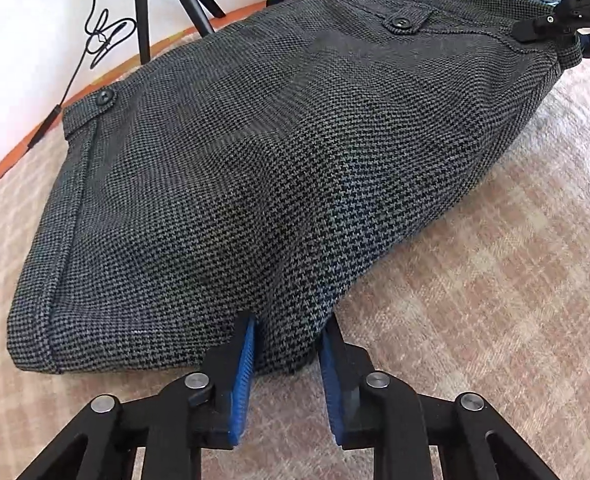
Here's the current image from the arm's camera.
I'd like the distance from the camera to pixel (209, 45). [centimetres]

22.7 cm

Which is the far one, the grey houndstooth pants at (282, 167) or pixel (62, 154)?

pixel (62, 154)

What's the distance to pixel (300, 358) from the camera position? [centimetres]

10.9 cm

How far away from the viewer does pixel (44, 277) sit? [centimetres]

13.3 cm

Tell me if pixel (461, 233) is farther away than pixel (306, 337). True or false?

true

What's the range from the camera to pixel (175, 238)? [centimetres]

13.8 cm

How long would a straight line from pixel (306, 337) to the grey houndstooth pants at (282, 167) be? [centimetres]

6.5 cm

